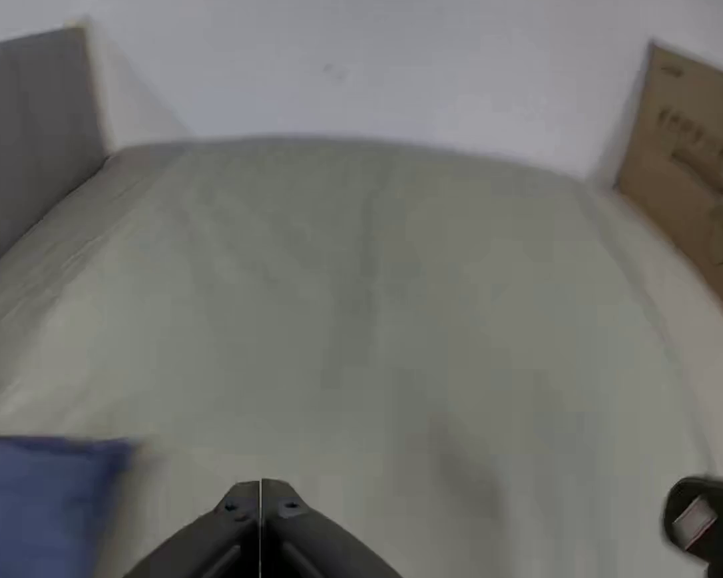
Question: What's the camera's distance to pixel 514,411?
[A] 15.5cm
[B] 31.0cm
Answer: [B]

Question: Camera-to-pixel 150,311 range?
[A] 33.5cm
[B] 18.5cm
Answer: [A]

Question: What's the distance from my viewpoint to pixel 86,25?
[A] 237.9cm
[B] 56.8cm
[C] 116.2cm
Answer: [B]

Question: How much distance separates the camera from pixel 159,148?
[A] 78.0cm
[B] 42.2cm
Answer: [A]

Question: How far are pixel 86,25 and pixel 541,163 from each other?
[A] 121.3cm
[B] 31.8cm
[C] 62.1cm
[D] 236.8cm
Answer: [A]

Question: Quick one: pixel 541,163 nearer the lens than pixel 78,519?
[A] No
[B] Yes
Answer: [A]

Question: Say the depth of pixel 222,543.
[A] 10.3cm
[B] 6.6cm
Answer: [B]

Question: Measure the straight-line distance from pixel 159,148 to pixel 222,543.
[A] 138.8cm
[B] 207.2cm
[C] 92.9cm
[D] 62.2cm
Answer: [C]

